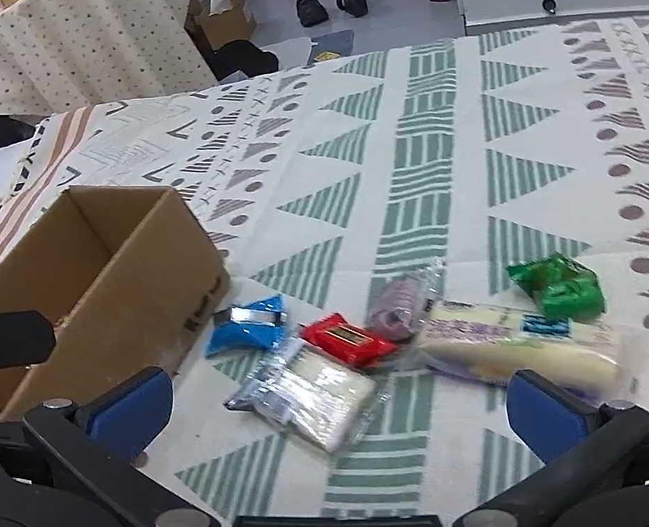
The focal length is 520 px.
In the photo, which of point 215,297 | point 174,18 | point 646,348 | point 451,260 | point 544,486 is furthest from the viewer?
point 174,18

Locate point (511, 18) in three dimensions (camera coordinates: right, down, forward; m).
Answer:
(0.590, -0.772, 1.444)

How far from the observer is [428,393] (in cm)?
29.5

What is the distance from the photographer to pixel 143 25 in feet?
3.020

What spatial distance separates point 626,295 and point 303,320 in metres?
0.221

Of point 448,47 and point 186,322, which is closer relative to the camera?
point 186,322

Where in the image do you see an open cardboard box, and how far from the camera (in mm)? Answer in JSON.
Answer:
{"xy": [155, 276], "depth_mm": 338}

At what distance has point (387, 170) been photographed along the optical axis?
462 mm

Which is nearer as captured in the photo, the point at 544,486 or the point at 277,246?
the point at 544,486

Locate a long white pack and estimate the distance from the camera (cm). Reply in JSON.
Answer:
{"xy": [523, 346], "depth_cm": 26.1}

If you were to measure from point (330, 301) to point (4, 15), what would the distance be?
0.857m

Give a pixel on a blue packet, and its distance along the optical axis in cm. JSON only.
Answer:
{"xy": [247, 328], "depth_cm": 35.3}

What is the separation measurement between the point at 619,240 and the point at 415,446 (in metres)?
0.197

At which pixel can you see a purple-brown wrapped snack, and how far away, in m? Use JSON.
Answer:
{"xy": [397, 307], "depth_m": 0.305}

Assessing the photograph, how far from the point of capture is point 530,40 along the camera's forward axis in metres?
0.526

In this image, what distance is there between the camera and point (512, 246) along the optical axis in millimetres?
349

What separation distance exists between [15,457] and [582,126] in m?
0.459

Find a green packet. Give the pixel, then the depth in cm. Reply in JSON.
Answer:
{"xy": [558, 286], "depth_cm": 27.9}

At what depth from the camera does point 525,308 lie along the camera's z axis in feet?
1.029

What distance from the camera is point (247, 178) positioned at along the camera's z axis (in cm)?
52.4

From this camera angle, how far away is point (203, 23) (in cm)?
199.5

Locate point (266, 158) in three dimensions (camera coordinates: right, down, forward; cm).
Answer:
(-6.1, -10.9, 53.6)

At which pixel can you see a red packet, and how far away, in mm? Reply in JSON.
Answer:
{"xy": [348, 340], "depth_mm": 315}
